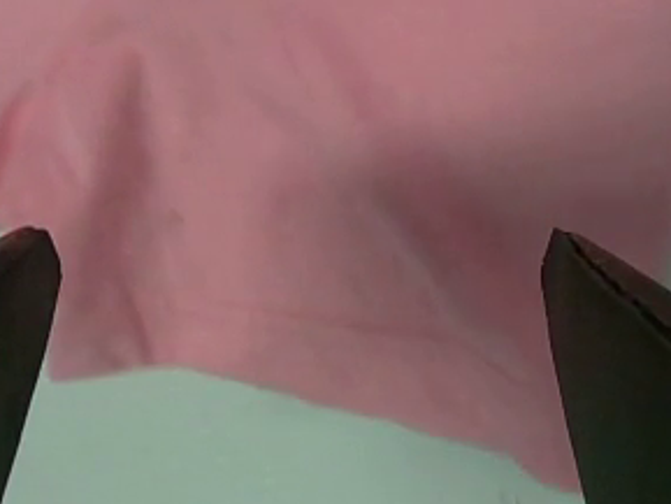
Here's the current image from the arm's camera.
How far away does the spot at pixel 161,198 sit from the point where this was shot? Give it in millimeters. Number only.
249
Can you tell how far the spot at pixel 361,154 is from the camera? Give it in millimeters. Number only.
225
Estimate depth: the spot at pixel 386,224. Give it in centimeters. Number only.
23.0
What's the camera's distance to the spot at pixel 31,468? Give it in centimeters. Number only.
31.2
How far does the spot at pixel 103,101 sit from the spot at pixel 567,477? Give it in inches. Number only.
6.2
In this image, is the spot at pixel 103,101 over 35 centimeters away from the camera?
no
